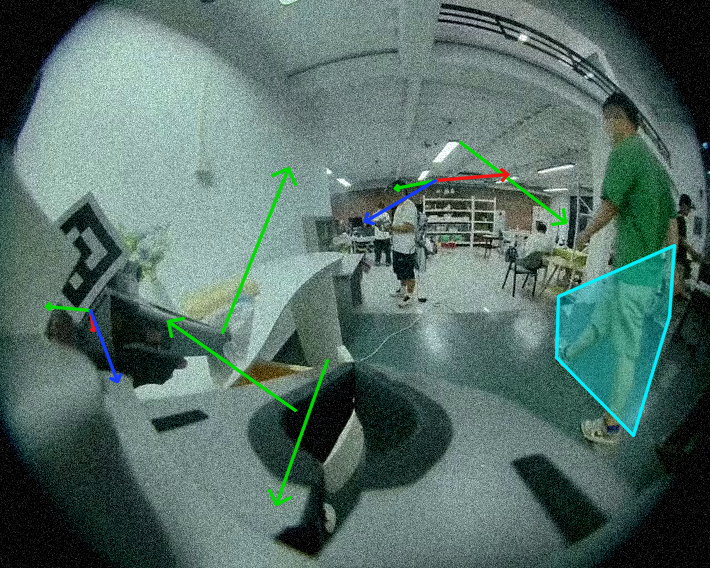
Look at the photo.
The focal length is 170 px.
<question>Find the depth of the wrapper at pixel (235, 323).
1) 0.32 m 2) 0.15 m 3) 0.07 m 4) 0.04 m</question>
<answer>2) 0.15 m</answer>
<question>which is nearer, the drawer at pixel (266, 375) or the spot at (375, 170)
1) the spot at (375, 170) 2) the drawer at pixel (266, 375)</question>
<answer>2) the drawer at pixel (266, 375)</answer>
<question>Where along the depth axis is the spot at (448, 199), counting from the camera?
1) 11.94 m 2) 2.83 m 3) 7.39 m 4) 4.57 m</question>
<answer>4) 4.57 m</answer>
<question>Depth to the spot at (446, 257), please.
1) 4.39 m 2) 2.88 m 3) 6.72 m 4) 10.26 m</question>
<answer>1) 4.39 m</answer>
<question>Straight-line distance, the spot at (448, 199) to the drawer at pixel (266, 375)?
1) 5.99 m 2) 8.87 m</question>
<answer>1) 5.99 m</answer>
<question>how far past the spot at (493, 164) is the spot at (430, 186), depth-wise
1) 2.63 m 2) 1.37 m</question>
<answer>2) 1.37 m</answer>
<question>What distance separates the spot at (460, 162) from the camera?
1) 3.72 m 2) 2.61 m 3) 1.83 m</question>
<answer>1) 3.72 m</answer>
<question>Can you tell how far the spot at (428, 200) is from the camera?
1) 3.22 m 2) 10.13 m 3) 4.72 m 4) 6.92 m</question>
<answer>3) 4.72 m</answer>
